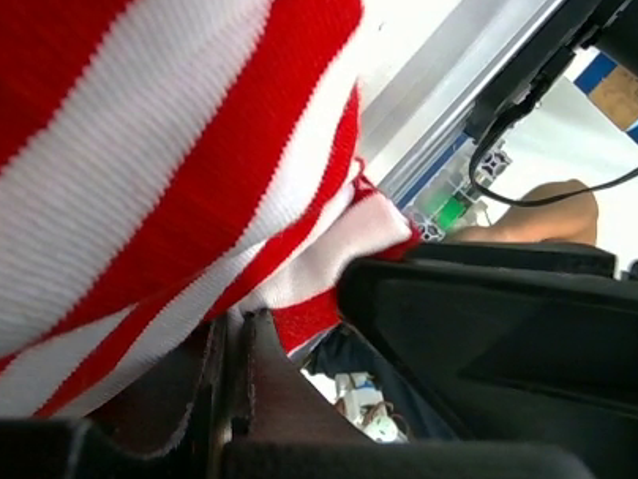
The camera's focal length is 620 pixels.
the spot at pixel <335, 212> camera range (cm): 14
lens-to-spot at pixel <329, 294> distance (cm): 14
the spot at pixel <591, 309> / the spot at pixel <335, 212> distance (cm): 6
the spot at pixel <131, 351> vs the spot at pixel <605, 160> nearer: spot at pixel <131, 351>
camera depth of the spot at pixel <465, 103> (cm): 26
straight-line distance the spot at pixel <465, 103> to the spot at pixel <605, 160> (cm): 138
